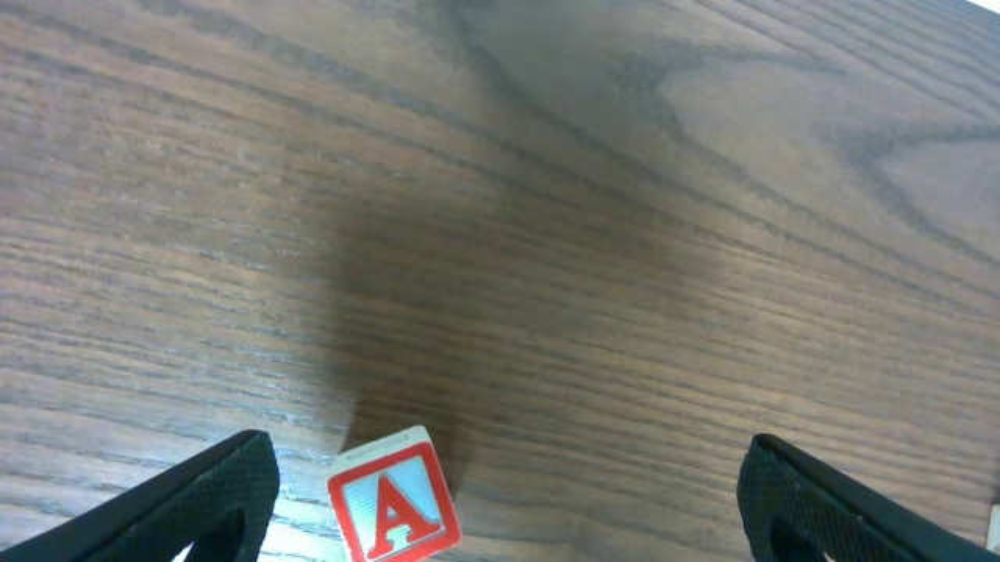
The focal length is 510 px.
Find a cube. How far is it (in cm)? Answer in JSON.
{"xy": [394, 503], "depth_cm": 13.7}
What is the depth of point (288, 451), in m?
0.160
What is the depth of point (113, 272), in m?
0.155
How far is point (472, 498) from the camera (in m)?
0.171
